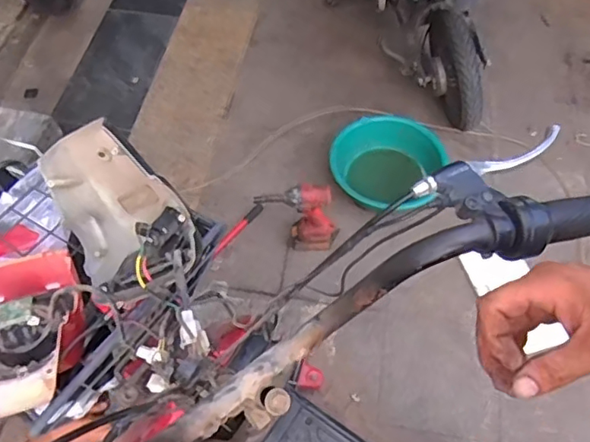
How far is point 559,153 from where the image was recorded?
1.874m

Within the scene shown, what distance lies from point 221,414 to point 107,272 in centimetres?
26.3

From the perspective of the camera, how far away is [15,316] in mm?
590

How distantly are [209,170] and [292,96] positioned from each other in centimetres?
42.4

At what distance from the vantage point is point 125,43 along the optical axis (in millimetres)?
2079

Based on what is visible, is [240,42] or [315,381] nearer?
[315,381]

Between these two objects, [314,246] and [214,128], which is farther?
[214,128]

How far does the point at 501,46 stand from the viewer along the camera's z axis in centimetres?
207.5

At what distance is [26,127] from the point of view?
1760 millimetres

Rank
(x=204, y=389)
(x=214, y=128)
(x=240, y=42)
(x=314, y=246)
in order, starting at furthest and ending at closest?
(x=240, y=42), (x=214, y=128), (x=314, y=246), (x=204, y=389)

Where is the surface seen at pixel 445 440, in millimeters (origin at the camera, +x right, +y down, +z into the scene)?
(368, 536, 1394)

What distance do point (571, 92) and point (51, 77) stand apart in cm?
187.7

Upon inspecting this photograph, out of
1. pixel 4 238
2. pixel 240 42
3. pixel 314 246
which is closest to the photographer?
pixel 4 238

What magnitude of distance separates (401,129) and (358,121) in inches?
5.49

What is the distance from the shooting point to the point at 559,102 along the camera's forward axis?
202.4 cm

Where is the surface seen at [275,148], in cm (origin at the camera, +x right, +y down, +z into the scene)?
(-6.5, -24.1, 189.9)

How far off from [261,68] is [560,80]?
1.099m

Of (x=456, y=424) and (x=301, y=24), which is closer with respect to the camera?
(x=456, y=424)

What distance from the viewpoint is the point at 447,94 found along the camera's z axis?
5.946 ft

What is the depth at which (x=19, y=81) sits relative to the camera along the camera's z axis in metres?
1.962

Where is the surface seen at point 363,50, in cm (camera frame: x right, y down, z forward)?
(23.6, -59.0, 196.2)

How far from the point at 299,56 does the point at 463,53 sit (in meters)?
0.663

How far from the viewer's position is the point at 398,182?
187.0 centimetres
